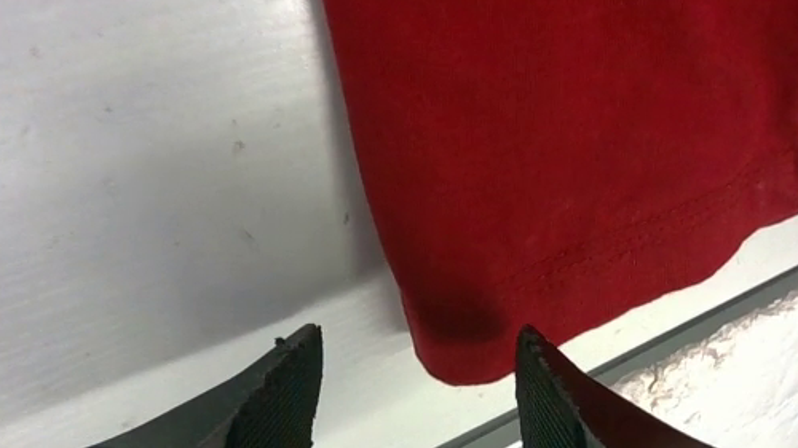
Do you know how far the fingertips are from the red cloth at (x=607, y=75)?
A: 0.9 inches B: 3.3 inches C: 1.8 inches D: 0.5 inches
B

